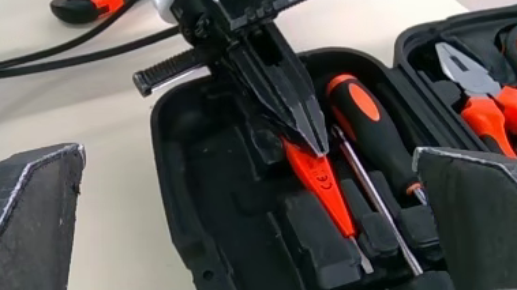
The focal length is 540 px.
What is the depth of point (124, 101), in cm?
34.2
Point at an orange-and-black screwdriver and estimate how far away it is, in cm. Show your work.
Position in the image: (364, 121)
Opposite edges: (362, 154), (396, 129)
Size in the image = √((396 - 362)² + (154 - 129)²) = 42 px
Real size ≈ 2.2 cm
Depth = focal length · real size / size in the image = 540 · 2.2 / 42 = 28.3 cm
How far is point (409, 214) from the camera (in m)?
0.248
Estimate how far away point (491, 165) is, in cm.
7.9
